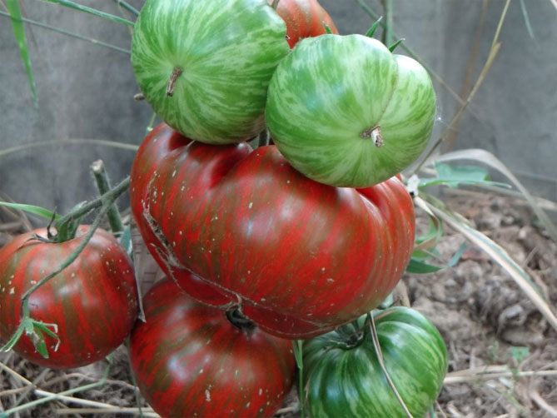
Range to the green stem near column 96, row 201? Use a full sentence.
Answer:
The scene depth at the green stem near column 96, row 201 is 46.5cm.
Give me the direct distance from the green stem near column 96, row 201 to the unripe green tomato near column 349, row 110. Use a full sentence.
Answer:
The distance from the green stem near column 96, row 201 to the unripe green tomato near column 349, row 110 is 15.7cm.
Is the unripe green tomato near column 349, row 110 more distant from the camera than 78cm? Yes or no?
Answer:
no
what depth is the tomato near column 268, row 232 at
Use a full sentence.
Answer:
The estimated depth of the tomato near column 268, row 232 from the camera is 38.8cm.
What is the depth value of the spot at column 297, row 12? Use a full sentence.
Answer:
In this image, the depth of the spot at column 297, row 12 is roughly 43.6cm.
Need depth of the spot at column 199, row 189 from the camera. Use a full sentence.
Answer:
The scene depth at the spot at column 199, row 189 is 40.2cm.
